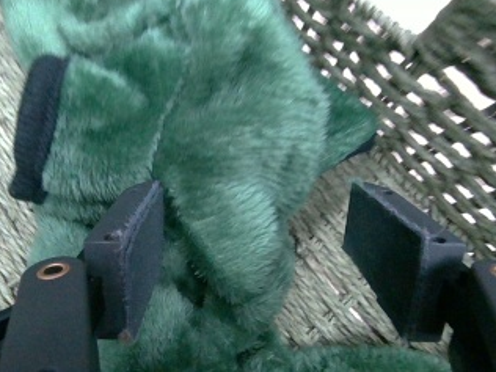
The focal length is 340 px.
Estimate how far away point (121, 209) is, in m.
0.080
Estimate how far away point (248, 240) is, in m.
0.107
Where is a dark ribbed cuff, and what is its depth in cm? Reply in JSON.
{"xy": [40, 101], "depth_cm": 10.6}
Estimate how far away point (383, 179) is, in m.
0.168
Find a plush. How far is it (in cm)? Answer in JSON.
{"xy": [176, 96], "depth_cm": 10.9}
